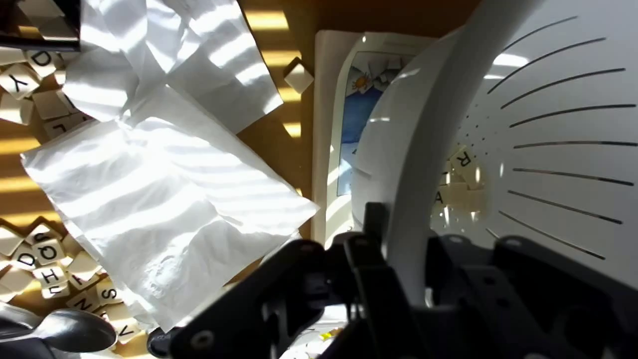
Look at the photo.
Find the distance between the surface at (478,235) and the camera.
Seen from the camera, the surface at (478,235) lies at a depth of 0.301 meters.
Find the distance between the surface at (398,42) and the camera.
Seen from the camera, the surface at (398,42) lies at a depth of 0.291 meters.
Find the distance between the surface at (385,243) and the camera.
Seen from the camera, the surface at (385,243) lies at a depth of 0.129 meters.
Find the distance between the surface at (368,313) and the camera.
Seen from the camera, the surface at (368,313) lies at a depth of 0.087 meters.
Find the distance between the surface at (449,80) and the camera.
Seen from the camera, the surface at (449,80) lies at a depth of 0.124 meters.
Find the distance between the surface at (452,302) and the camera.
Seen from the camera, the surface at (452,302) lies at a depth of 0.101 meters.
